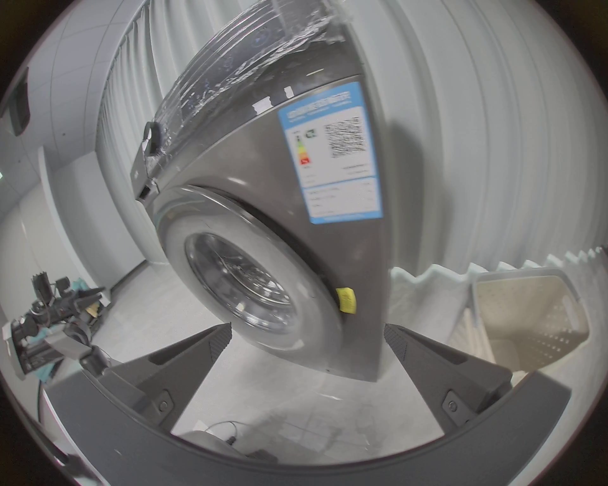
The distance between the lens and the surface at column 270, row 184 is 15.7 cm.
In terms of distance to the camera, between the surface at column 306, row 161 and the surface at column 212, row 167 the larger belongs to the surface at column 212, row 167.
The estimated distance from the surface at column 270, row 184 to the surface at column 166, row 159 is 19.5 cm.
